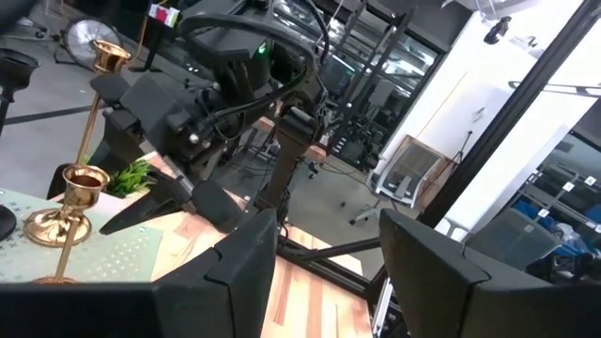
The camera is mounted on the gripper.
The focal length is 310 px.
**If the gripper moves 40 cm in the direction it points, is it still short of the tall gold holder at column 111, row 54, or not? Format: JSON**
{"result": false}

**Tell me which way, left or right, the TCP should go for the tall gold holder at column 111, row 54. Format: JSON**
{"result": "left"}

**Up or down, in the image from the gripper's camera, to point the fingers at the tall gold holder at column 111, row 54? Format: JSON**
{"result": "up"}

